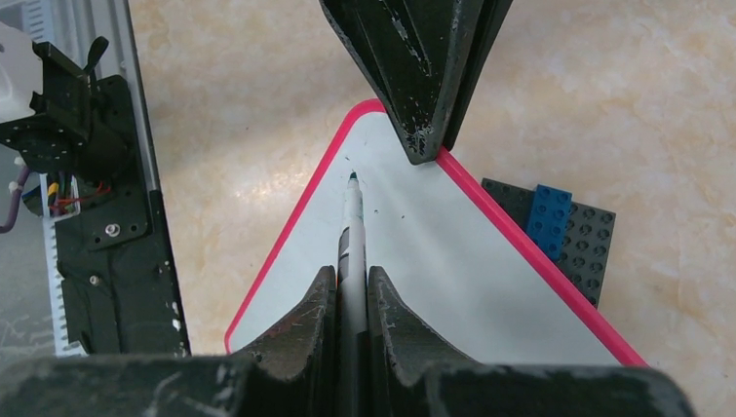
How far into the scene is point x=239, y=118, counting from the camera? Roughly 0.466 m.
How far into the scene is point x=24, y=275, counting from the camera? Roughly 0.435 m.
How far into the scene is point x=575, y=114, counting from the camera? Roughly 0.431 m.
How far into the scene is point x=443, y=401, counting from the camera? Roughly 0.031 m.
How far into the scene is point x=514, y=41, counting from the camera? Roughly 0.459 m.
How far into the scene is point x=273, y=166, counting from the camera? Roughly 0.447 m.
